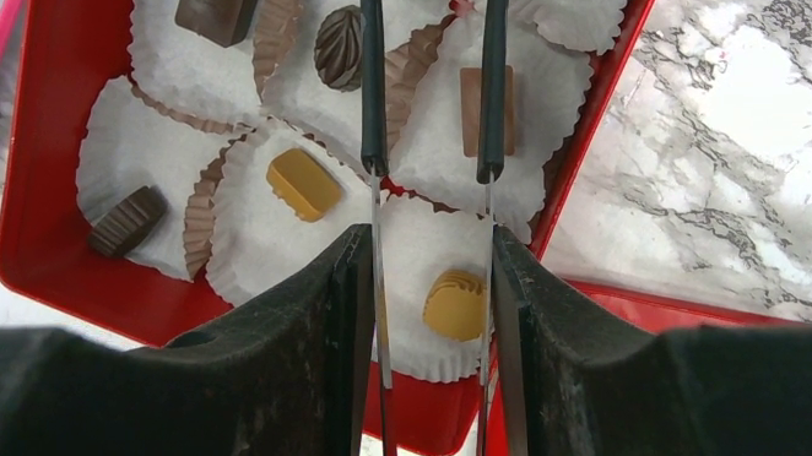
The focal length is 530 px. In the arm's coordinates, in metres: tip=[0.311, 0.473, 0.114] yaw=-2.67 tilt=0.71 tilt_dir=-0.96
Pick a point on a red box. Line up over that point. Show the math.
Red box: at (114, 293)
Going straight down, the gripper lands at: (463, 179)
Gap right in the image ≈ -0.147 m
Gap up in the image ≈ -0.046 m
Image right, in the arm's axes = (cos(yaw), sin(yaw)) = (cos(-2.67), sin(-2.67)) = (-0.891, -0.454)
Image up, in the arm's axes = (-sin(yaw), cos(yaw)) = (0.454, -0.891)
Move = gap right * image right + gap up * image up = -0.147 * (-0.891, -0.454) + (-0.046) * (0.454, -0.891) = (0.110, 0.108) m
New position = tip + move = (0.311, 0.473) + (0.110, 0.108) = (0.421, 0.581) m
Distance to move = sqrt(0.110^2 + 0.108^2) = 0.154 m
Lined up before the move (within 0.02 m)? 0.154 >= 0.02, so no
